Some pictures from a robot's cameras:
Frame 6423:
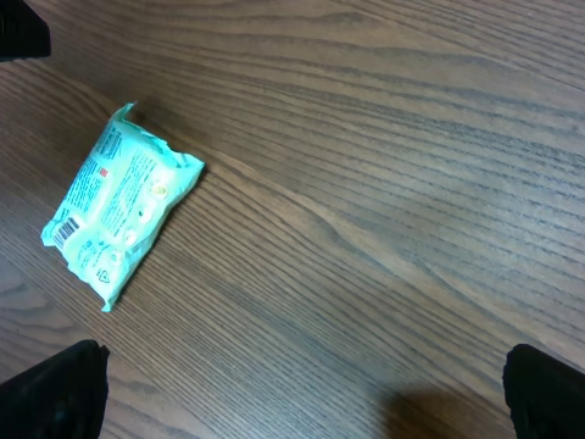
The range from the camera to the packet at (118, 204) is 0.268 meters.
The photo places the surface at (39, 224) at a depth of 0.325 meters.
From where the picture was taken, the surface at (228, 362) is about 0.260 meters away.
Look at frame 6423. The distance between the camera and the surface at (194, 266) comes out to 0.274 meters.
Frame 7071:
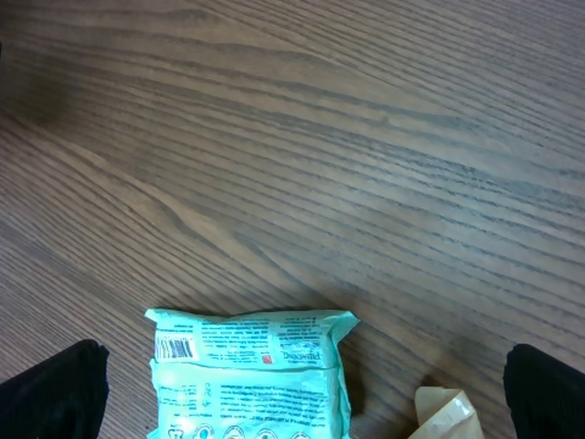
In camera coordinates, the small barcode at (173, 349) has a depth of 0.232 meters.
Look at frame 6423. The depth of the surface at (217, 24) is 0.281 meters.
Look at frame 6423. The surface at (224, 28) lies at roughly 0.279 meters from the camera.
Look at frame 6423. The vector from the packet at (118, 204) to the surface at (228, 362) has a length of 0.127 meters.
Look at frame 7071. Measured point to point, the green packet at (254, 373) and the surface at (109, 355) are 0.111 meters apart.
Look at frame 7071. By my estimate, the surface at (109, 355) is 0.264 meters from the camera.
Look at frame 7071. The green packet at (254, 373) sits 0.213 meters from the camera.
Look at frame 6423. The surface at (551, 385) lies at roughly 0.074 meters from the camera.
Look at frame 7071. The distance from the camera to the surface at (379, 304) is 0.224 meters.
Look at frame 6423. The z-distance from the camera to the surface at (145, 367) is 0.282 meters.
